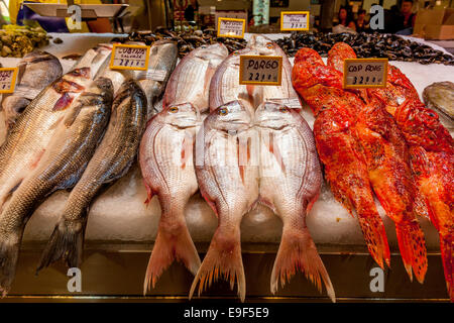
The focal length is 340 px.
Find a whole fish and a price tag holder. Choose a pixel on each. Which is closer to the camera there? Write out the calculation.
Whole fish: pixel (226, 190), depth ≈ 67.9 cm
Price tag holder: pixel (365, 73), depth ≈ 81.2 cm
Depths: 67.9 < 81.2
Answer: whole fish
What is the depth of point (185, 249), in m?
0.61
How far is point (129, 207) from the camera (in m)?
0.72
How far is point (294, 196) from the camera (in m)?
0.67
